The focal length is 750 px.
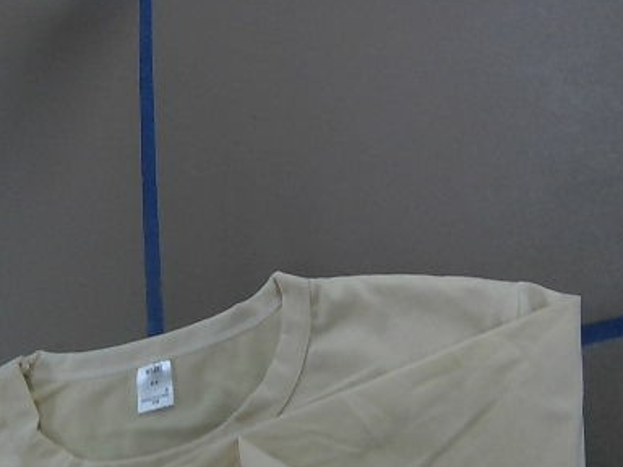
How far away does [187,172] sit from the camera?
18.96 inches

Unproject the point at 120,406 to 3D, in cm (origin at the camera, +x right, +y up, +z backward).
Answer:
(-10.4, -9.4, -42.1)

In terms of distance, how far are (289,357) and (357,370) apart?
1.52 inches

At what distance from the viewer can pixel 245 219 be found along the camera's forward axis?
1.486 ft

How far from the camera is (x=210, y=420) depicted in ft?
1.308

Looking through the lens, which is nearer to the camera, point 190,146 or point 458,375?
point 458,375

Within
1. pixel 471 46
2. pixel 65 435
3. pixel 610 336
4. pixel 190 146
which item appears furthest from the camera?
pixel 190 146

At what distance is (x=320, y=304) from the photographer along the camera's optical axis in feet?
1.348

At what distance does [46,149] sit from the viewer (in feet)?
1.726

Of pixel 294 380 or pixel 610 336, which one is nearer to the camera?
pixel 610 336

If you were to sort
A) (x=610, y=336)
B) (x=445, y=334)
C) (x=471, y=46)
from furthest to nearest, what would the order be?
(x=471, y=46)
(x=445, y=334)
(x=610, y=336)

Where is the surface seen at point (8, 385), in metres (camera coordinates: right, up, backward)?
(-0.170, -0.085, -0.438)

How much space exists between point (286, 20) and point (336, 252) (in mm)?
181

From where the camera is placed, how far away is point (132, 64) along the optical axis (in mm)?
537

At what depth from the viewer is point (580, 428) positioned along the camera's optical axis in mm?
346

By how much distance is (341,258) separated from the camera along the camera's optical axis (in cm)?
42.3

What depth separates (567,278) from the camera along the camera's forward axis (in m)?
0.379

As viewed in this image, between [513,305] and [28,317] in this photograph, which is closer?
[513,305]

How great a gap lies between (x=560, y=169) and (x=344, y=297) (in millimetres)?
138

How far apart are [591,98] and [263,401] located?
248 millimetres

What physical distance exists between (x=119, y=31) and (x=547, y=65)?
309mm

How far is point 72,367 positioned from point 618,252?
307mm

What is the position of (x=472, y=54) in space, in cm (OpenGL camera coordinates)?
(9.9, 11.1, -45.4)
